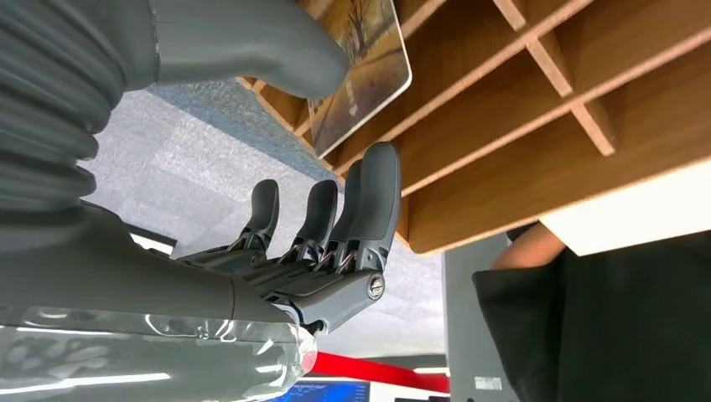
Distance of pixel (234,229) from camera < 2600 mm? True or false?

True.

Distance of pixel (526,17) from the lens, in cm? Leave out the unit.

10.5

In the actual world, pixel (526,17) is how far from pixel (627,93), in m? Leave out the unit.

0.057

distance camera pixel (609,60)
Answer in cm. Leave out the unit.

10.9

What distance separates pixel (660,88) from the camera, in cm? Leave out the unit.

12.3

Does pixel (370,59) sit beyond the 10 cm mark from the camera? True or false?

True.

